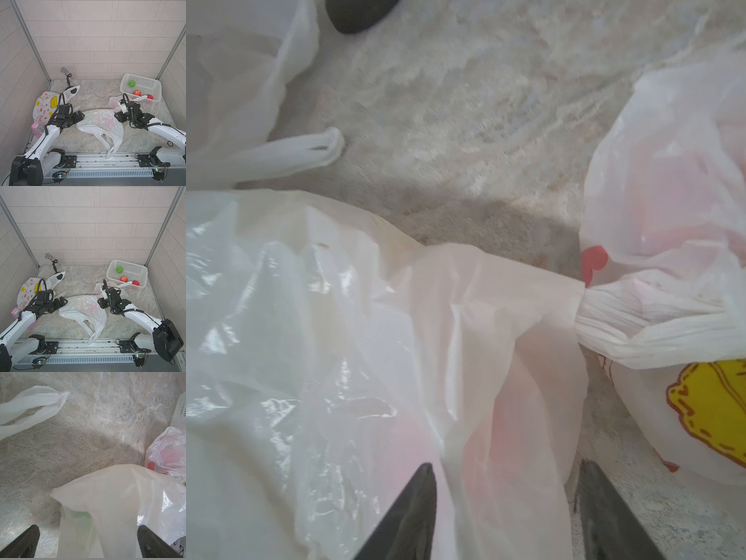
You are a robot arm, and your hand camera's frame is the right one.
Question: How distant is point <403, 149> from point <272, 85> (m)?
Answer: Roughly 0.199 metres

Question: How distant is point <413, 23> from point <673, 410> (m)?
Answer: Roughly 0.448 metres

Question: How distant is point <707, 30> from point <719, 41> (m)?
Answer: Roughly 0.015 metres

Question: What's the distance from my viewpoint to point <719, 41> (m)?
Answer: Roughly 0.217 metres

